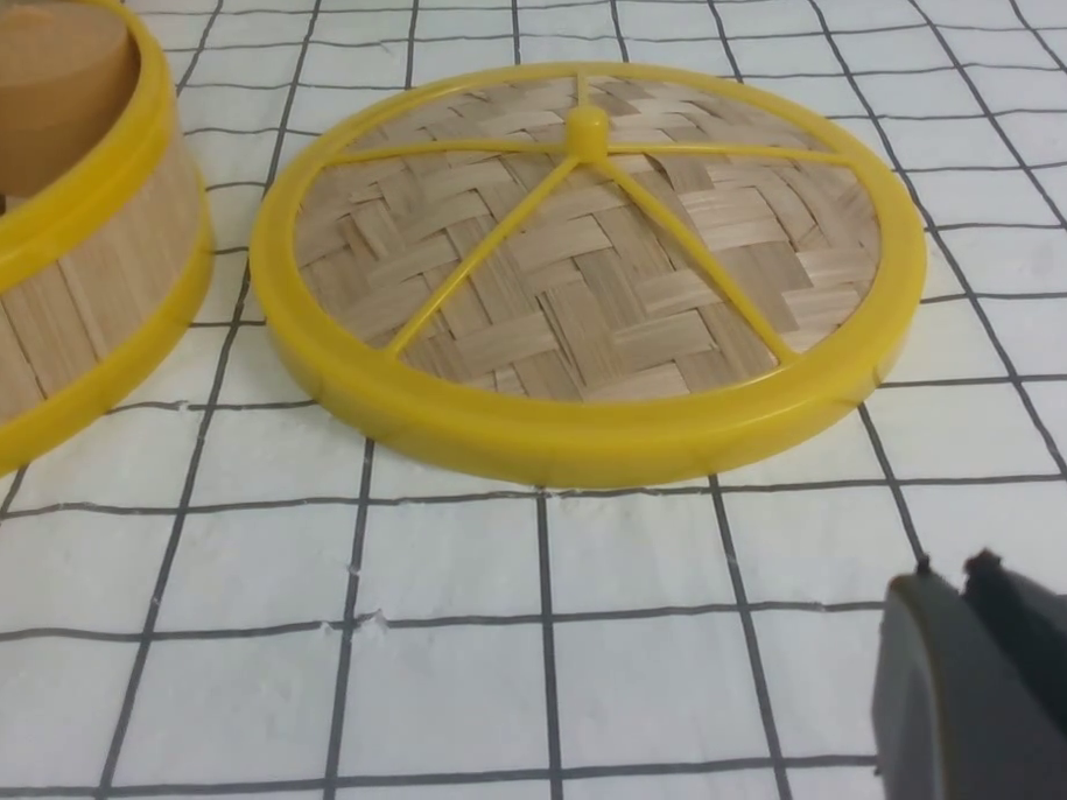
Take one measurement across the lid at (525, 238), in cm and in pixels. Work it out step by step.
True size ≈ 18.7 cm
Edges: (294, 238), (879, 238)
Size in pixels = 879 - 294 = 585 px
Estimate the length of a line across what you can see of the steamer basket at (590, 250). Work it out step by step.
True size ≈ 20.7 cm
Edges: (252, 275), (922, 275)
Size in pixels = 922 - 252 = 670 px
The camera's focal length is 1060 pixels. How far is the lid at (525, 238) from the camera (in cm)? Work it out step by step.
Distance from the camera = focal length · true size / size in pixels = 1060 · 18.7 / 585 = 33.9 cm
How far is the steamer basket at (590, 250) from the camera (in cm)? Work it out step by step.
Distance from the camera = focal length · true size / size in pixels = 1060 · 20.7 / 670 = 32.7 cm
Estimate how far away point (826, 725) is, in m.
0.234
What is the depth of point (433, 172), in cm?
34.9
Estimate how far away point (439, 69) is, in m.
0.468
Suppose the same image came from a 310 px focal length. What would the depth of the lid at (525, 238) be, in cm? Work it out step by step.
Distance from the camera = focal length · true size / size in pixels = 310 · 18.7 / 585 = 9.9 cm
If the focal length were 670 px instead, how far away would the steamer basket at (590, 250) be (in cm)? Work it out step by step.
Distance from the camera = focal length · true size / size in pixels = 670 · 20.7 / 670 = 20.7 cm
